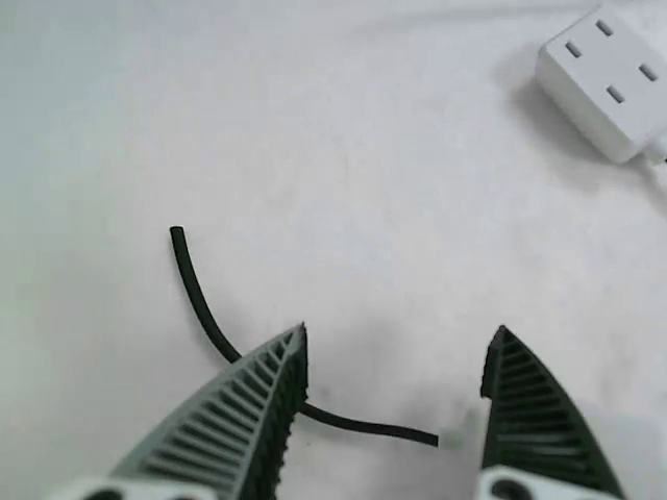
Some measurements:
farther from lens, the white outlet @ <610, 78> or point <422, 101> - Point <422, 101>
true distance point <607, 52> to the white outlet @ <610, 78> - 1.0 centimetres
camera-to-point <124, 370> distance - 17.4 centimetres
